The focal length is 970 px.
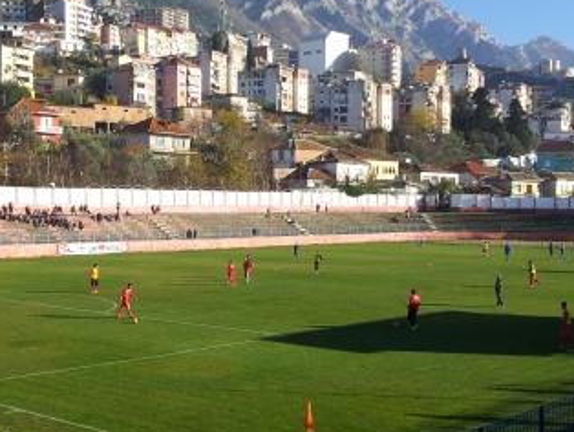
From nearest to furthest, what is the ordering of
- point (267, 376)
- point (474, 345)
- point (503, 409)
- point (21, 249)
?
point (503, 409), point (267, 376), point (474, 345), point (21, 249)

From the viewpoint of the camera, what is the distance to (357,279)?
2206 inches

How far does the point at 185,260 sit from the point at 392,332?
3675 centimetres

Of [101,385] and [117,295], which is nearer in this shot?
[101,385]

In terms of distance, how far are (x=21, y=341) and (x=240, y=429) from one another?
13.2m

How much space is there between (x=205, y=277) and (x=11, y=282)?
11002 mm

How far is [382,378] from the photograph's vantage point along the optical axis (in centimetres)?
2548

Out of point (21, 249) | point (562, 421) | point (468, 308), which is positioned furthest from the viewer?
point (21, 249)

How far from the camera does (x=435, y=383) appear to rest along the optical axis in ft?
81.1

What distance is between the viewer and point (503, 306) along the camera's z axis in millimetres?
42456

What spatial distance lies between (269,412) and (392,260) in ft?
172

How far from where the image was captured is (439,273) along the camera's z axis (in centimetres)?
6141

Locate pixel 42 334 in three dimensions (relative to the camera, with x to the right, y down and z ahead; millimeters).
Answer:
(-8155, 3943, 32258)

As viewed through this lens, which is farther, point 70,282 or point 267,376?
point 70,282

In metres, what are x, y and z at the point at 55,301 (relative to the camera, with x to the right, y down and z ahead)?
(-10.11, 3.72, 42.19)

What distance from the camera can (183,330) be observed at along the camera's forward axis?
33736 mm

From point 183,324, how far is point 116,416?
47.4 ft

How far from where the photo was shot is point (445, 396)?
75.7 ft

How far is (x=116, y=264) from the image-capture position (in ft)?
211

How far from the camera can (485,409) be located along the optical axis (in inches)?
851

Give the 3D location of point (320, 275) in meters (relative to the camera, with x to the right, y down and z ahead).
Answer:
(1.99, 3.53, 57.86)

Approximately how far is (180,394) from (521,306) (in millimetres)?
23478

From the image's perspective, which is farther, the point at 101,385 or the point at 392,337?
the point at 392,337
